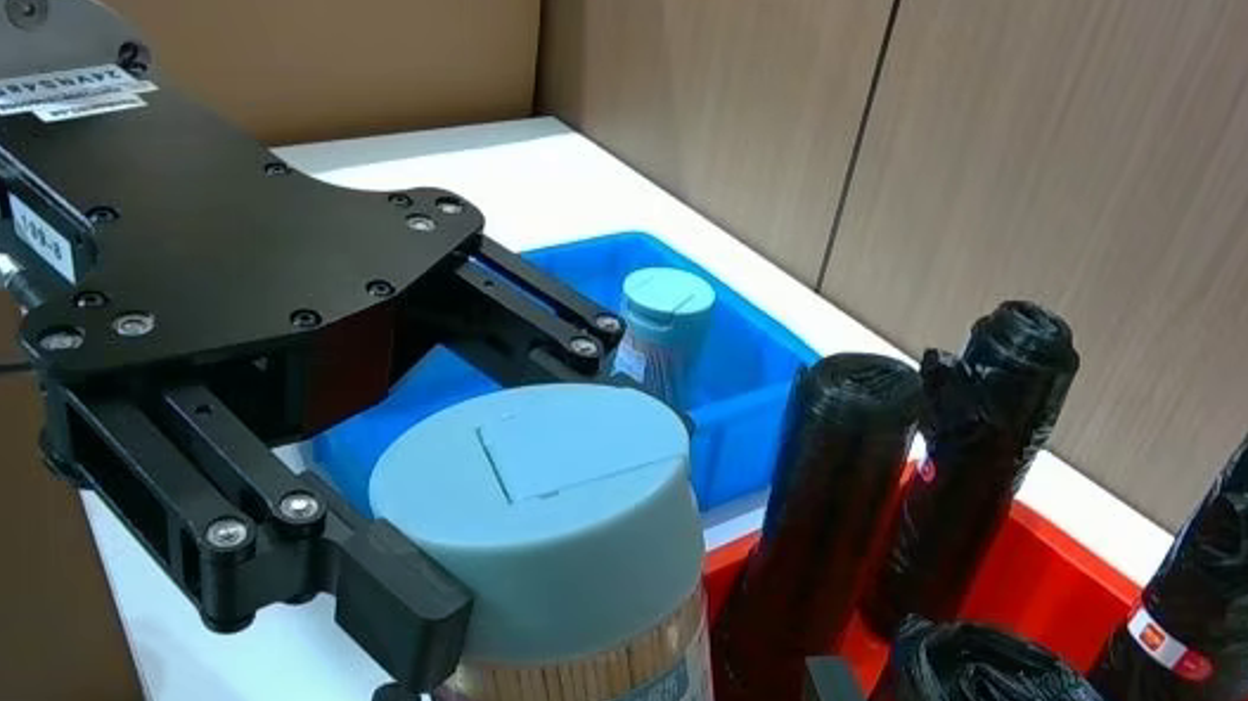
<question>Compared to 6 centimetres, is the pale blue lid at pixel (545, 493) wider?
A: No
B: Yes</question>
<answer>A</answer>
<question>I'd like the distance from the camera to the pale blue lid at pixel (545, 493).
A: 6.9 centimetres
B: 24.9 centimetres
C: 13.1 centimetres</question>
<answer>C</answer>
